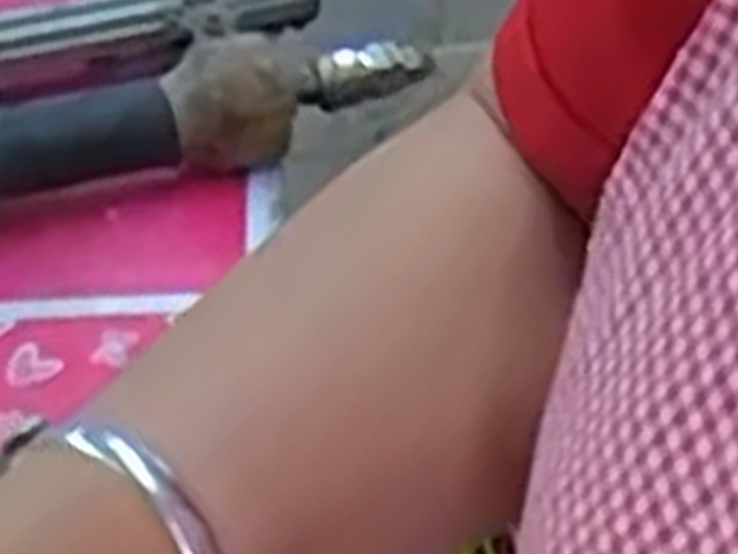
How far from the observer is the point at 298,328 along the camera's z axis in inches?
14.35

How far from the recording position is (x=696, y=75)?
0.278 m

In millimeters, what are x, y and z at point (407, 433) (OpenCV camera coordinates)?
(7, 31, 347)

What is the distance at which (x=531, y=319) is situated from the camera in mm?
360

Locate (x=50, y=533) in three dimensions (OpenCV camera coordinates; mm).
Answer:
(-58, 47, 310)

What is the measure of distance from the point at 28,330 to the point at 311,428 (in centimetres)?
29.5

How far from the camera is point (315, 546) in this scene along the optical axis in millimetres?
339

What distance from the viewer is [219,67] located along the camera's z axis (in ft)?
2.170

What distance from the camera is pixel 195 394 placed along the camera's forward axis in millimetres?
354

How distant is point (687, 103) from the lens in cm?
28.1

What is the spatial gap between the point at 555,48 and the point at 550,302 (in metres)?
0.053

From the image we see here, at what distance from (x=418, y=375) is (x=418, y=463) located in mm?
17

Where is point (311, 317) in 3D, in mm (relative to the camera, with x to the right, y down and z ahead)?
(-12, 9, 365)

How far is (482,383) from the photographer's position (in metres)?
0.355

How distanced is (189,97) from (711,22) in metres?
0.403

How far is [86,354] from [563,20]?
0.293 meters

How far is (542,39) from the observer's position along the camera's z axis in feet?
1.203

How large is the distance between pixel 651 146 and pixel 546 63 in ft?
0.253
